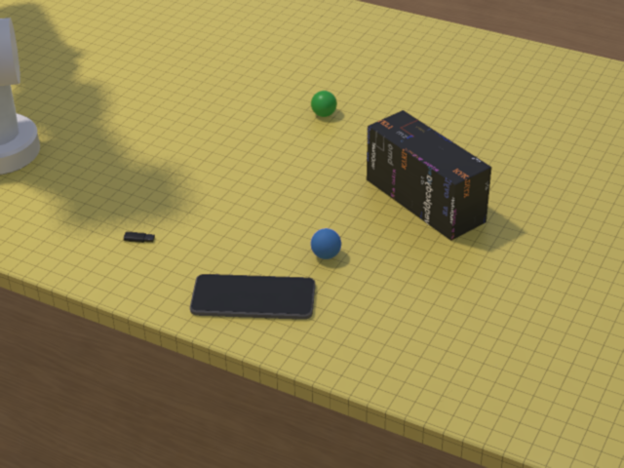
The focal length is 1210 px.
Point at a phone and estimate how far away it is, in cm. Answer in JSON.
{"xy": [253, 296], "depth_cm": 148.9}
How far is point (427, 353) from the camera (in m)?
1.419
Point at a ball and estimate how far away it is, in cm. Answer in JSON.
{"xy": [326, 244], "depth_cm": 153.1}
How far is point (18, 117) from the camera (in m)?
1.767
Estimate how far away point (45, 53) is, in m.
1.984
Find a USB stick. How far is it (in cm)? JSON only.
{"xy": [138, 237], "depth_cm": 158.7}
